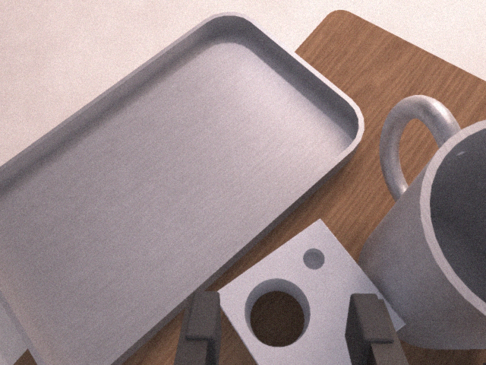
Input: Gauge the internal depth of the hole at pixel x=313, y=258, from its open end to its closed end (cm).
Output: 0.8
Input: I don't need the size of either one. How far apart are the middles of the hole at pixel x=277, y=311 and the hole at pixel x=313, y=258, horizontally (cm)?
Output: 3.0
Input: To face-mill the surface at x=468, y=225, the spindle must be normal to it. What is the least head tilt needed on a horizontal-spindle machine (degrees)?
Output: 0
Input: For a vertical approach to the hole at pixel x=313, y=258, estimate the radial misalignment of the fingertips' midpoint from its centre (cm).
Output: 3.3
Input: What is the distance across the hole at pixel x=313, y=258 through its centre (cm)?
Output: 1.0
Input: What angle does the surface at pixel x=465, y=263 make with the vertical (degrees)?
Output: 90
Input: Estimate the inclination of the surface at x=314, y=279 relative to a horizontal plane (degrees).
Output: 0
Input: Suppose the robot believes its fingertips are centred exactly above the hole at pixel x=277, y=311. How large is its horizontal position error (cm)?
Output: 0.5
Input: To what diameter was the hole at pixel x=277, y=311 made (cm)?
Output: 3.0
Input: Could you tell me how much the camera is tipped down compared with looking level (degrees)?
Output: 67
